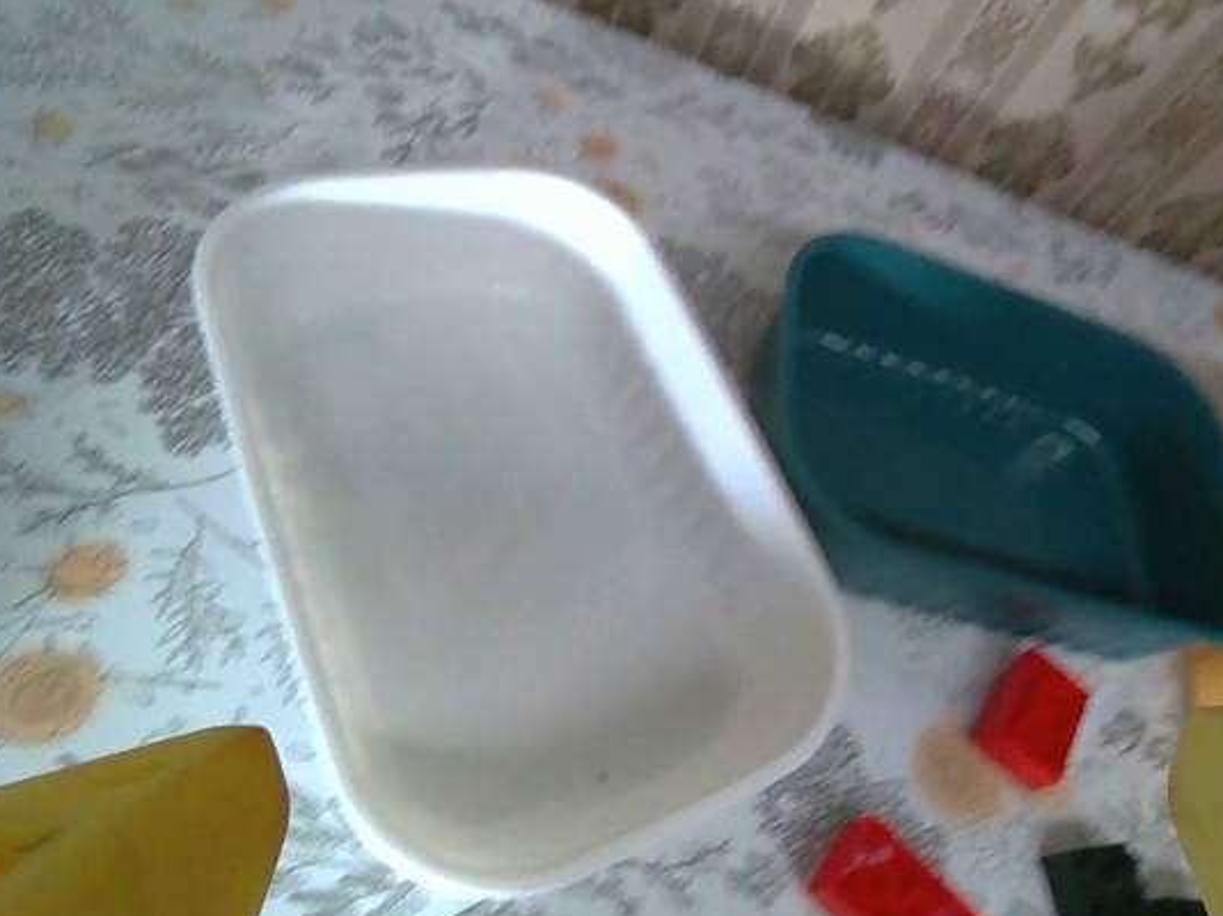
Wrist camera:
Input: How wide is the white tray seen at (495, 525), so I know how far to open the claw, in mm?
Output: 162 mm.
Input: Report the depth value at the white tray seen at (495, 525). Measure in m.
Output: 0.335 m.
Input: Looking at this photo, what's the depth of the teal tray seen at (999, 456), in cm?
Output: 46.1 cm.
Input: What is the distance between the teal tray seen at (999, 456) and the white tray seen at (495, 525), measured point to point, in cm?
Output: 26.3 cm.
